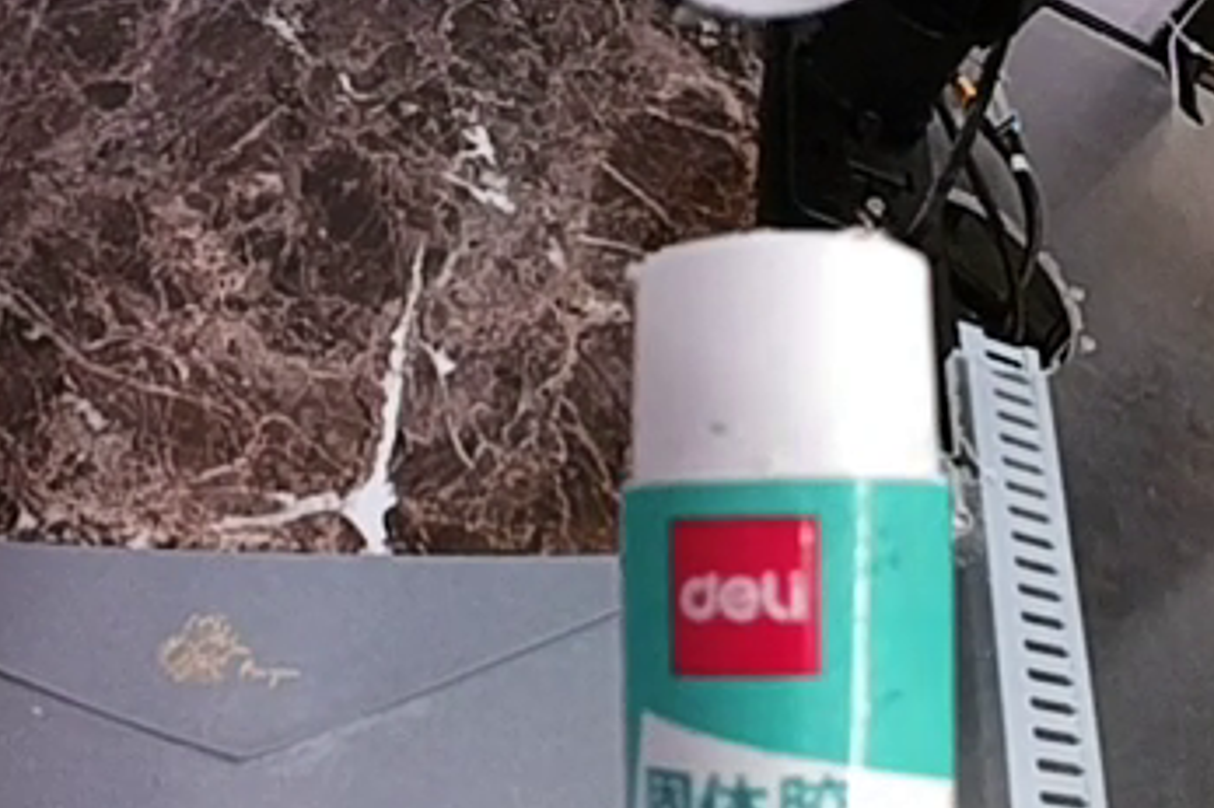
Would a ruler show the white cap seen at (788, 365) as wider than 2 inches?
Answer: No
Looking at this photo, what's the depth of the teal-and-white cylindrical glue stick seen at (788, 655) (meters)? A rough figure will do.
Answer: 0.07 meters
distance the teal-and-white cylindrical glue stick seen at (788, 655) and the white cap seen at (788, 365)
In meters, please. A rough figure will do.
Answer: 0.02 meters
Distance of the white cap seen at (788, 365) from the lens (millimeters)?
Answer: 76 millimeters
